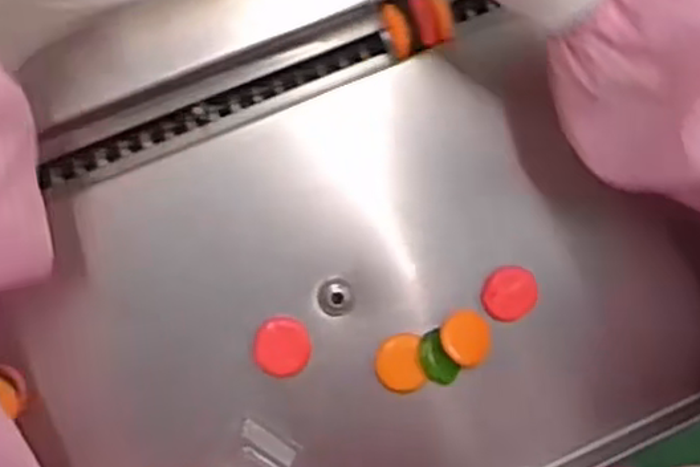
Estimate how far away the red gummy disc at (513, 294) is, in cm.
44.8
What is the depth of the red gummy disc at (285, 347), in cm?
43.2
